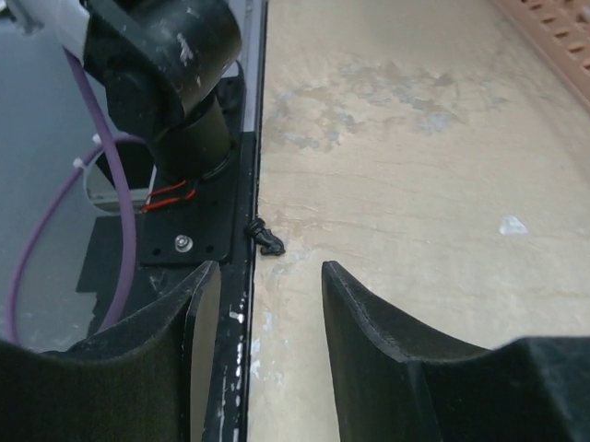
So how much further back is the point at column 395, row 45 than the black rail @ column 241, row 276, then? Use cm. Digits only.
12
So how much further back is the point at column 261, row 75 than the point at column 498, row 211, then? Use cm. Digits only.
11
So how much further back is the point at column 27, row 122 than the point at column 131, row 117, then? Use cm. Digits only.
16
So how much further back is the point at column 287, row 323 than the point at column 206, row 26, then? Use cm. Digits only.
4
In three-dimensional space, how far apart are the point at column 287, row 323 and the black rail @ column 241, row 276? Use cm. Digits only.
5
